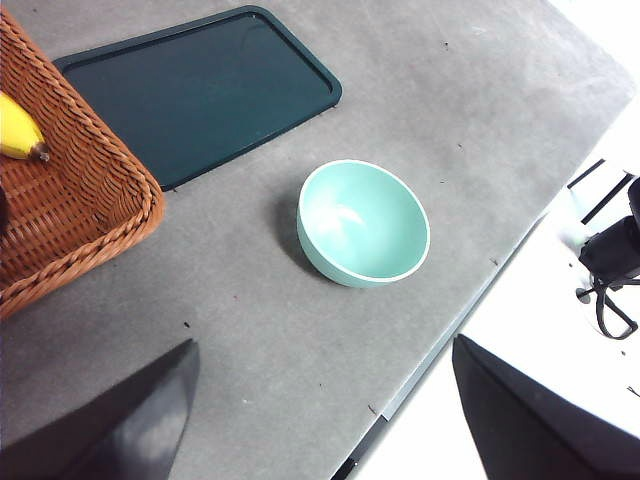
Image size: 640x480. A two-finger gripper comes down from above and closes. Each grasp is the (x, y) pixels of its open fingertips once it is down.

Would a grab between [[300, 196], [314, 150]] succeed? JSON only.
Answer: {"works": false, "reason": "finger_hits_object"}

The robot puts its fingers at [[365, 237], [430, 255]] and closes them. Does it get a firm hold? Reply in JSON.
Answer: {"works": true}

